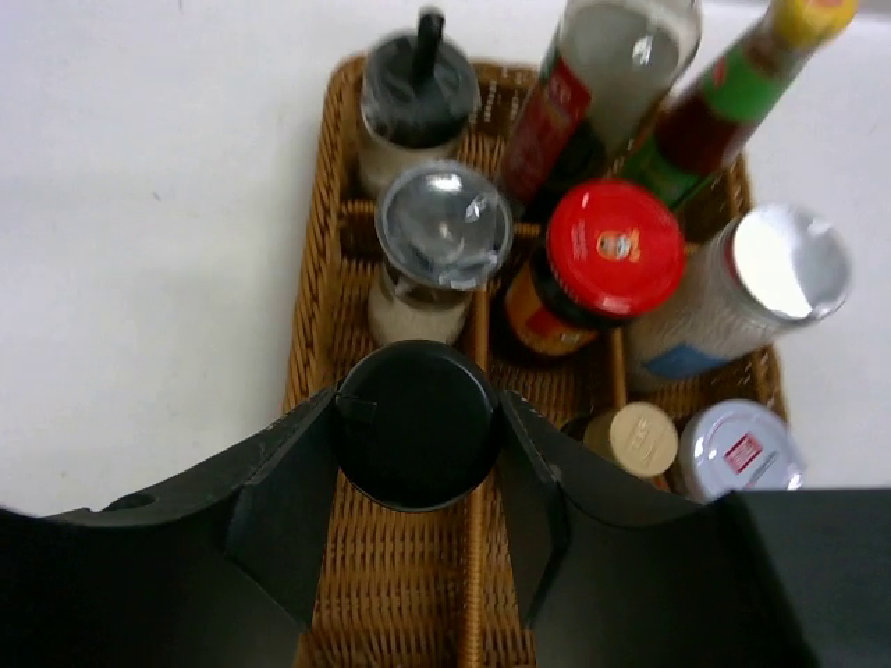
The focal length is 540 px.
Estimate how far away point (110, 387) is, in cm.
33.2
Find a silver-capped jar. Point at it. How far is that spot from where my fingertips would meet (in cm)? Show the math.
Where the fingertips would meet: pixel (417, 402), depth ≈ 14.9 cm
Silver-capped jar: pixel (771, 274), depth ≈ 24.0 cm
Forward = object depth − fingertip depth = 24.0 − 14.9 = 9.1 cm
Right of the fingertips ≈ 15.5 cm
Down from the fingertips ≈ -4.6 cm
Distance = √(forward² + right² + down²) = √(9.1² + 15.5² + (-4.6)²) = 18.6 cm
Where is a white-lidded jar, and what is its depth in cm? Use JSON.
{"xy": [738, 446], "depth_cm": 27.0}
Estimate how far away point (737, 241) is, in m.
0.242
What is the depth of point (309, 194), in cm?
39.3
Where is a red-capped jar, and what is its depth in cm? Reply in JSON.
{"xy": [607, 263], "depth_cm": 24.6}
